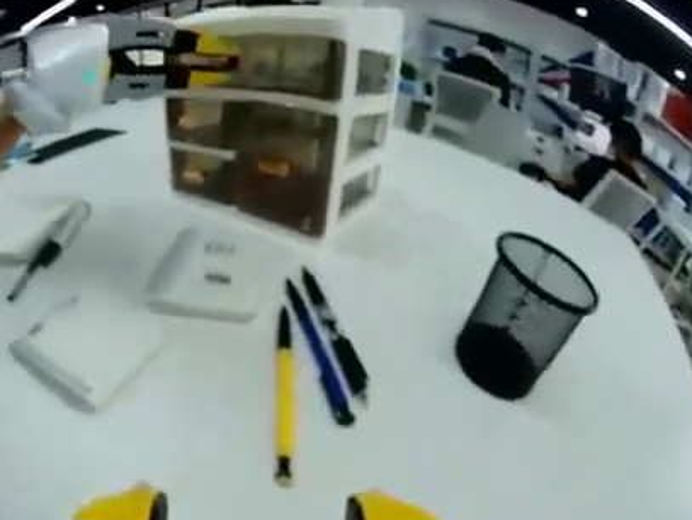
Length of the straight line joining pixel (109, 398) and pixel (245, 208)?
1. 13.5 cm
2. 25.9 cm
2. 25.9 cm
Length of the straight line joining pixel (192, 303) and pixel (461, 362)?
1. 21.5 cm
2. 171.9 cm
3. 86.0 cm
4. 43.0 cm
1. 21.5 cm
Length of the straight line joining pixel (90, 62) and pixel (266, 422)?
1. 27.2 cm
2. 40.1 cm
1. 27.2 cm
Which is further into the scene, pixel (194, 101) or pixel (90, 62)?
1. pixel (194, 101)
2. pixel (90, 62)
1. pixel (194, 101)
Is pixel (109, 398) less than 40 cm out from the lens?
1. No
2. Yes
2. Yes
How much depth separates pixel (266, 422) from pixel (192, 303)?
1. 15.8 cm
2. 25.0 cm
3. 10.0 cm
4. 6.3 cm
4. 6.3 cm
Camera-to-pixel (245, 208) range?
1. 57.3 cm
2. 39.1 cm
2. 39.1 cm
